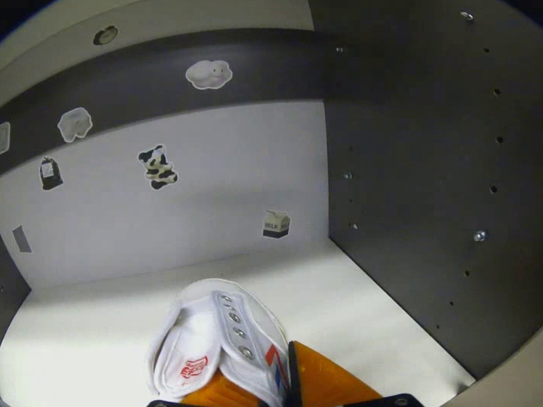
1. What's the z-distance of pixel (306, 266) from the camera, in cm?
Approx. 30 centimetres.
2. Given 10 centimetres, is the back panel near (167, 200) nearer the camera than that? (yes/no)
No.
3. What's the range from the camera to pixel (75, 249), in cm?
Approx. 26 centimetres.
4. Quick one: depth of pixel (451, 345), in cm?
Approx. 12 centimetres.
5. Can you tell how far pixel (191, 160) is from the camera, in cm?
Approx. 27 centimetres.
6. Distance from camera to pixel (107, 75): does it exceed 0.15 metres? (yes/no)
Yes.
